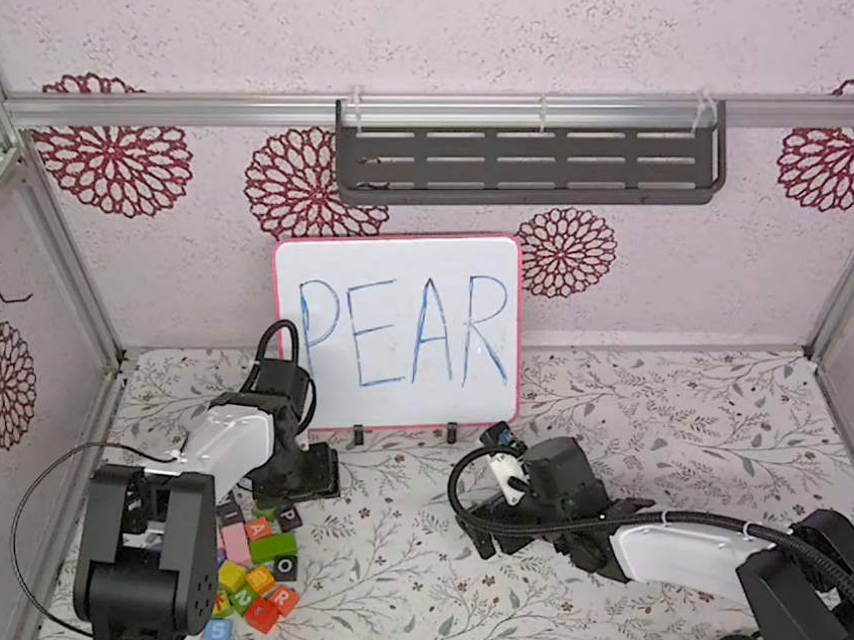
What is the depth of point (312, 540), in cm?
101.7
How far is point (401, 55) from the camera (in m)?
0.912
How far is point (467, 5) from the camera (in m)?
0.862
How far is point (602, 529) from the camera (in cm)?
71.9
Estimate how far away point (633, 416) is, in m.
1.156
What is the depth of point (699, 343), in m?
1.281
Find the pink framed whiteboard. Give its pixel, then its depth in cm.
(390, 334), 107.0 cm
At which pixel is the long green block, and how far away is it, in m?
(264, 551), 0.995 m
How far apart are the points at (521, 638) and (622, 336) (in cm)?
58.7
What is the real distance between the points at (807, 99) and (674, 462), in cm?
50.8
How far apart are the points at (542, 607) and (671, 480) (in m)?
0.283
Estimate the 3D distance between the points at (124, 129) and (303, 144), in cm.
23.4
